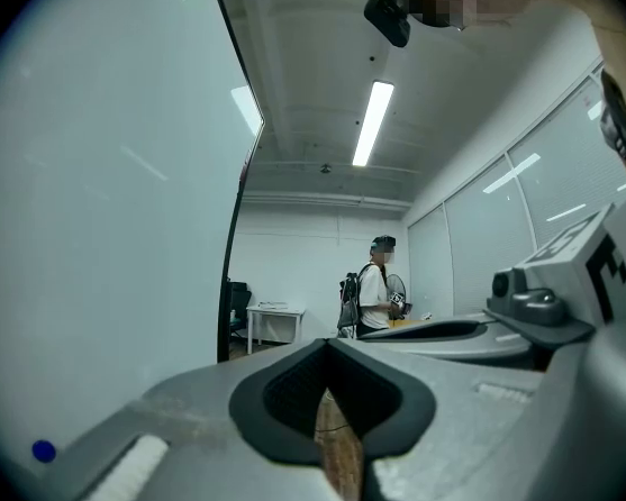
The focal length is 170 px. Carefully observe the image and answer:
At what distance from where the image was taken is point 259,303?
3.068m

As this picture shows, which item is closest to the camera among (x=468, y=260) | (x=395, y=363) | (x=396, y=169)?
(x=395, y=363)

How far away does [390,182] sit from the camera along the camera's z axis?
10.856ft

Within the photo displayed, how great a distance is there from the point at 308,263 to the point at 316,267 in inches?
6.83

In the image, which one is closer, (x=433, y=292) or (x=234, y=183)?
(x=234, y=183)

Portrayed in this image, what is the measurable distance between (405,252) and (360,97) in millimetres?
2759

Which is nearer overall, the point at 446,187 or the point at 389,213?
the point at 446,187

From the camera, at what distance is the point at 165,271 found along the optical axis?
29.8cm

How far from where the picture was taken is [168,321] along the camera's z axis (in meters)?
0.297

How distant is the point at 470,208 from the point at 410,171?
58.55 inches

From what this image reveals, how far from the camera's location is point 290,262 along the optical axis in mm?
3243

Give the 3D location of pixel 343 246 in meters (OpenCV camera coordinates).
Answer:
(0.592, -0.076, 3.276)

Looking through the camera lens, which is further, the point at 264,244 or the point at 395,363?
the point at 264,244

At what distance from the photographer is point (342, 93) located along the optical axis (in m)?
1.813

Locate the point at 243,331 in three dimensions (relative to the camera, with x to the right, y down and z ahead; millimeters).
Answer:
(-1297, 1507, 2861)

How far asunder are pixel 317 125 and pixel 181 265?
2863mm

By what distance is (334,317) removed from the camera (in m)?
2.925

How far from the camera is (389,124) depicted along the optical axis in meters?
2.090

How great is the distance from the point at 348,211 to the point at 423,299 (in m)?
2.191

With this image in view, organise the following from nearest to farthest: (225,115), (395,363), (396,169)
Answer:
(395,363) → (225,115) → (396,169)

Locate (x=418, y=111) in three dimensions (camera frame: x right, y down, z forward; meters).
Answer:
(1.493, -2.003, 1.783)

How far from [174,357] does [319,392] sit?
418mm

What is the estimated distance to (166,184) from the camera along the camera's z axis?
0.276 m
